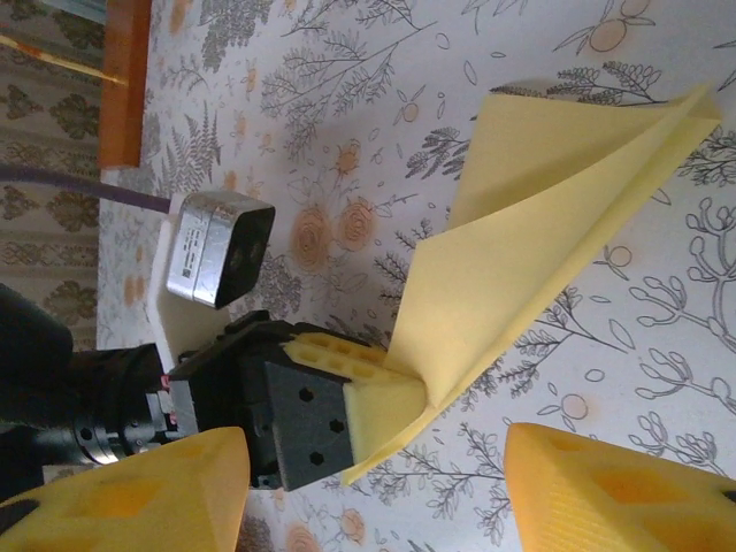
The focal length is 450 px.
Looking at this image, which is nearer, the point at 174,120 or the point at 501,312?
the point at 501,312

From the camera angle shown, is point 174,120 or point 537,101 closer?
point 537,101

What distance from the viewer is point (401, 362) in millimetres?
196

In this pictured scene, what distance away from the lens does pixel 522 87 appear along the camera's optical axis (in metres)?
0.176

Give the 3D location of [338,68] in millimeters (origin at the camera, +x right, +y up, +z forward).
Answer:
(-19, 119, 258)

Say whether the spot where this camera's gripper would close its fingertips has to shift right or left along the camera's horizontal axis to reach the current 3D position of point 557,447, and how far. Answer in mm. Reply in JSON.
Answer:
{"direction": "right", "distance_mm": 31}

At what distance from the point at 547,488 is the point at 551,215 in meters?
0.098

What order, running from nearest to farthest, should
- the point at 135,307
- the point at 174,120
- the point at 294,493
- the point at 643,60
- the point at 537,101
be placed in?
the point at 643,60
the point at 537,101
the point at 294,493
the point at 174,120
the point at 135,307

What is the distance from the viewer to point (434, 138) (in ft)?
0.680

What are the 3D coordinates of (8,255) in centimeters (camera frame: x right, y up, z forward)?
(-50.5, 2.7, 61.8)

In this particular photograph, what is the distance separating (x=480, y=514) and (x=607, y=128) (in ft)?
0.515

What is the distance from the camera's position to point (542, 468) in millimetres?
75

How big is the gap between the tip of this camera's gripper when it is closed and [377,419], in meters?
0.089

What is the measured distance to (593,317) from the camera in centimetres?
15.5

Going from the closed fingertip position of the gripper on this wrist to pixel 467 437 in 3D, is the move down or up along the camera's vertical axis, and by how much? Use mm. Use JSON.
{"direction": "down", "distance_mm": 33}

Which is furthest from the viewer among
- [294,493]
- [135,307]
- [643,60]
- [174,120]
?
[135,307]

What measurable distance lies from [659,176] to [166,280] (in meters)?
0.181

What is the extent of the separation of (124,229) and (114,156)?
0.086 meters

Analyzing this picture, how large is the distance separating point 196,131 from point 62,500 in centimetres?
39.0

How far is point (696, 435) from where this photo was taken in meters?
0.133

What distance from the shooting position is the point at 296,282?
0.283 m

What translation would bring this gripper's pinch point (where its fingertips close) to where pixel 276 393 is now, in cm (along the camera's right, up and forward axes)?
(-3.9, -1.1, 8.4)

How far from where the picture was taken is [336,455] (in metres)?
0.179

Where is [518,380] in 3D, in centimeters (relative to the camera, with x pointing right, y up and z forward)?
(5.7, -4.1, 17.5)

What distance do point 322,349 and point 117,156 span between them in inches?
17.81

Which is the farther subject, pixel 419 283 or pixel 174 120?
pixel 174 120

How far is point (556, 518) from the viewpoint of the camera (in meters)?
0.070
